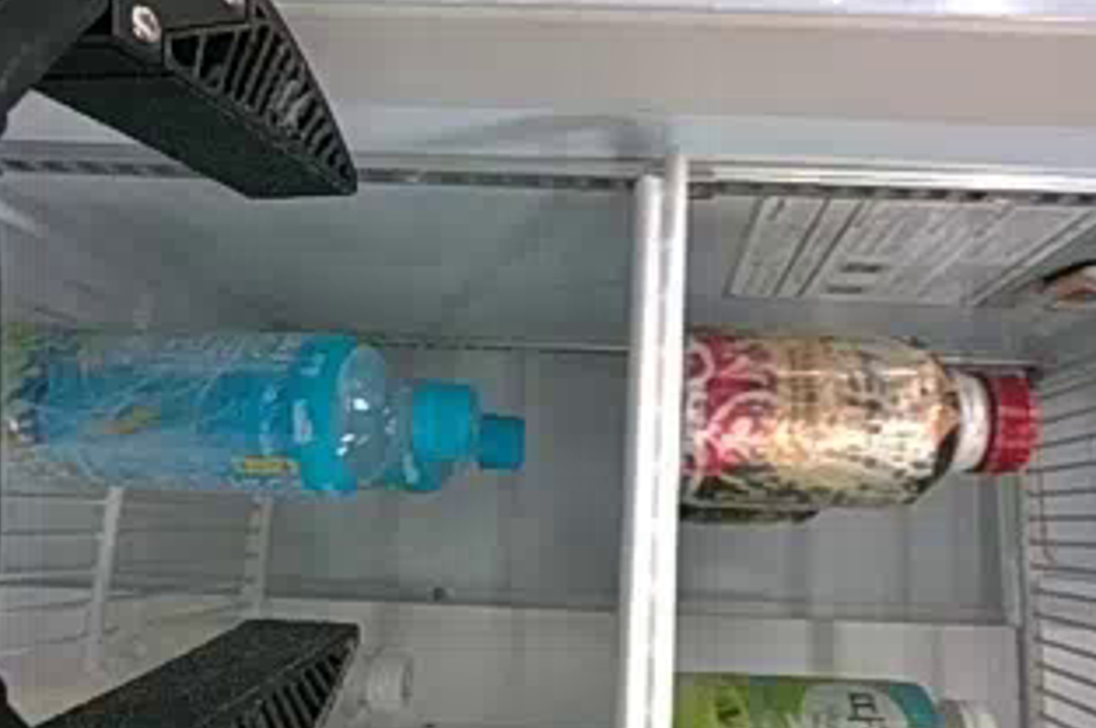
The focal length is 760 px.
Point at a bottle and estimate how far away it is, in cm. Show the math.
Position in the image: (831, 421)
Endpoints: (857, 506), (864, 342)
Apparent size = √((864 - 857)² + (506 - 342)²) = 164 px
True size ≈ 5.7 cm
Depth = focal length · true size / apparent size = 760 · 5.7 / 164 = 26.4 cm
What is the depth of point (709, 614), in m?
0.56
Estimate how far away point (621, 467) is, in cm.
58.4
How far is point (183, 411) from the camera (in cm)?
28.5
